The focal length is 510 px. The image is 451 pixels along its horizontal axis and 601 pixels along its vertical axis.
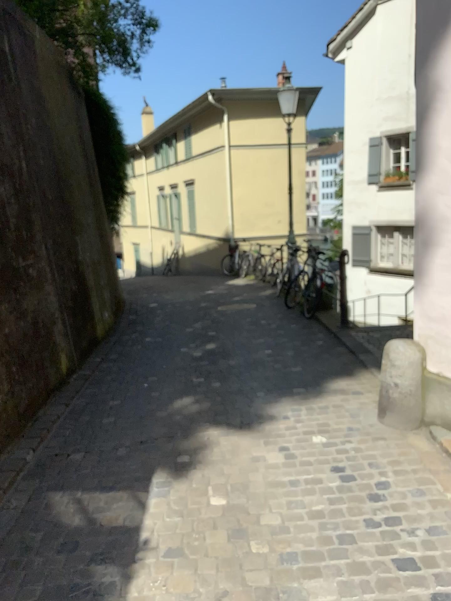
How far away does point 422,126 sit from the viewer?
9.94 feet

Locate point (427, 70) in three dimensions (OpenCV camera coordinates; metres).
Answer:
(1.18, -1.34, 2.98)

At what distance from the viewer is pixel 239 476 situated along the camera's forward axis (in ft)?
9.25

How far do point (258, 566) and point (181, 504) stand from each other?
61 centimetres

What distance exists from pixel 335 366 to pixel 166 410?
171 centimetres

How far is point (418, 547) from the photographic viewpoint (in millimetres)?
2145

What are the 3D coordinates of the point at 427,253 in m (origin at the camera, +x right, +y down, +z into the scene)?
(1.22, -0.27, 3.08)

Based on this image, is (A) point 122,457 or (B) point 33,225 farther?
(B) point 33,225

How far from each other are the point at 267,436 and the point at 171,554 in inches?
48.1

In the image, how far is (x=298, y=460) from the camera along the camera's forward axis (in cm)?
295

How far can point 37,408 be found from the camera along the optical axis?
4.05 metres

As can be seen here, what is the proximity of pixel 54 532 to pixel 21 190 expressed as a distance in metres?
3.01

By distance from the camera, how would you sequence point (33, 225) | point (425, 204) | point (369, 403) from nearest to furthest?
point (425, 204), point (369, 403), point (33, 225)

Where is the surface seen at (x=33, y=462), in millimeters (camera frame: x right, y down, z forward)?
(-1223, 1036, 3205)

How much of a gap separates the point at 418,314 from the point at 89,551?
7.58ft

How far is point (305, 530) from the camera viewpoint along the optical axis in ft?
7.54

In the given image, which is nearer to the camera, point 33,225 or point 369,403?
point 369,403

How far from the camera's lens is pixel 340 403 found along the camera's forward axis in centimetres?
378

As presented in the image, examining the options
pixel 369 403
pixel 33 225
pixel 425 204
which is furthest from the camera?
pixel 33 225

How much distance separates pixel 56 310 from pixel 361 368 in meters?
2.93

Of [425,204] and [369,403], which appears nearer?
[425,204]

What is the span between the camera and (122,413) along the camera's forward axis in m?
3.97

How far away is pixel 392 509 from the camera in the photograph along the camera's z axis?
2.41 m
